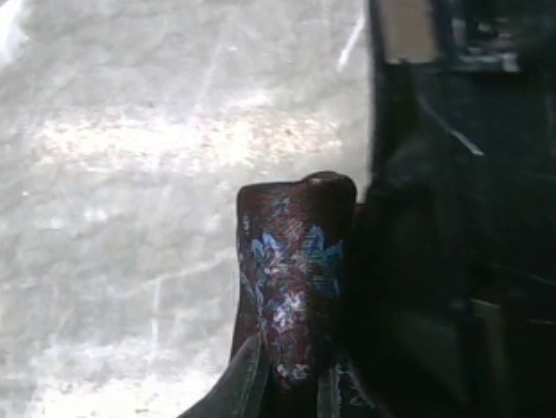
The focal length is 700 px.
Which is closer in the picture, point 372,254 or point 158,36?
point 372,254

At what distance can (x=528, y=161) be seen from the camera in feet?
0.244

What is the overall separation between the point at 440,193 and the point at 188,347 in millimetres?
125

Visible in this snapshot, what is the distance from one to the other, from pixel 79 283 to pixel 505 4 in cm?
16.9

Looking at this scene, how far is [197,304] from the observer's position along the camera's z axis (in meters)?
0.206

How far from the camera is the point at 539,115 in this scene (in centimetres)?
7.1

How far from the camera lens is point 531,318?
0.270 feet

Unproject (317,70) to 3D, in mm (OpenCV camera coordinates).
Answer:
(11, -39, 201)

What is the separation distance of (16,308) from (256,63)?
10.2 centimetres

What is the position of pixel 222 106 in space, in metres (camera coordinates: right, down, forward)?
(-0.015, -0.029, 0.205)

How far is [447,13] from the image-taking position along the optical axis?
2.73 inches

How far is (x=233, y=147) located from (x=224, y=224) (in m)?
0.022

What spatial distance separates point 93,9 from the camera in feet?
0.696

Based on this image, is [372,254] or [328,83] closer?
[372,254]

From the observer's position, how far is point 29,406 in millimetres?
214

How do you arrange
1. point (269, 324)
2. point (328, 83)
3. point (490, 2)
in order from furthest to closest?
point (328, 83)
point (269, 324)
point (490, 2)

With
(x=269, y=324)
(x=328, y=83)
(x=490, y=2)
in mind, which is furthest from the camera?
(x=328, y=83)

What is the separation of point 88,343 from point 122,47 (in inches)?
3.45

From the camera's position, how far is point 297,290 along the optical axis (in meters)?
0.129

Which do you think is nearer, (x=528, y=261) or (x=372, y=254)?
(x=528, y=261)

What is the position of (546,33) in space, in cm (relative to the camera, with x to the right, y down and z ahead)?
(2.6, -1.7, 6.7)

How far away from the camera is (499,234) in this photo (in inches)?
3.20

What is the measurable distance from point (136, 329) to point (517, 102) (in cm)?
15.9
